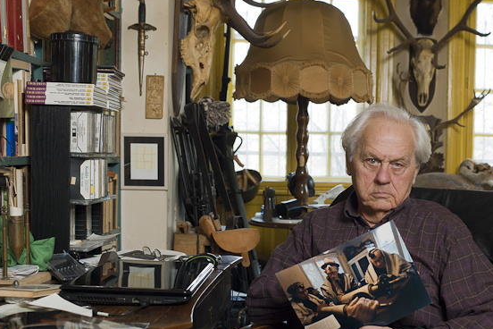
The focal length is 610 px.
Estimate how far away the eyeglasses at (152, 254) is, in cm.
192.2
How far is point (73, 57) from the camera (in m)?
2.129
